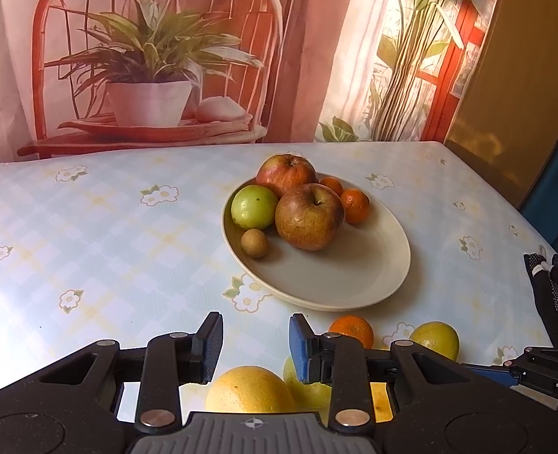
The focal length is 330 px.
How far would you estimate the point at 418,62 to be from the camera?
0.605 metres

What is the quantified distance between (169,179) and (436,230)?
35.5 centimetres

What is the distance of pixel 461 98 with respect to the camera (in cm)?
70.6

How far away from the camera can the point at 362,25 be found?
1.706 feet

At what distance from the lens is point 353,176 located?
0.471 metres

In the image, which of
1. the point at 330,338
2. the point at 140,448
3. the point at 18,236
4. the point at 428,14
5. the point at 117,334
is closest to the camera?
the point at 140,448

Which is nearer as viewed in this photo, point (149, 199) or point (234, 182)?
point (149, 199)

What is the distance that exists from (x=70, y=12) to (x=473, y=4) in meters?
0.783

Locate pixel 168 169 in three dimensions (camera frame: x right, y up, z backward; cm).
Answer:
(-14.1, 7.6, -40.8)

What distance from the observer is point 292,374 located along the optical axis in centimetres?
20.5

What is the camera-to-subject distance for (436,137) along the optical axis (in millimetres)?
772

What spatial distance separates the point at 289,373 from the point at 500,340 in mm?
256

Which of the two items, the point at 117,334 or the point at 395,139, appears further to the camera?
the point at 395,139

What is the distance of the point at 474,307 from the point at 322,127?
475 mm

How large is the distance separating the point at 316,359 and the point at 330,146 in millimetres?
470

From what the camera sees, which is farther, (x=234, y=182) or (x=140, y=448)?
(x=234, y=182)

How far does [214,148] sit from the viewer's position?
466 mm

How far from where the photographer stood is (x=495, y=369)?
21.4 cm

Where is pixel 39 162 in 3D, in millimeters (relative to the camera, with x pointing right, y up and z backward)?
(-348, 100, -387)

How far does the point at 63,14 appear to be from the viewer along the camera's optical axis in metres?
0.334

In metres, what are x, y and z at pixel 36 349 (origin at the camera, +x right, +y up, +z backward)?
(-0.196, -0.098, -0.201)

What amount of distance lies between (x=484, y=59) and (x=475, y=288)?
0.614 meters

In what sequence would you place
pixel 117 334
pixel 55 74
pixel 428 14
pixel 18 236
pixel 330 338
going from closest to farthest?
pixel 330 338
pixel 117 334
pixel 18 236
pixel 55 74
pixel 428 14
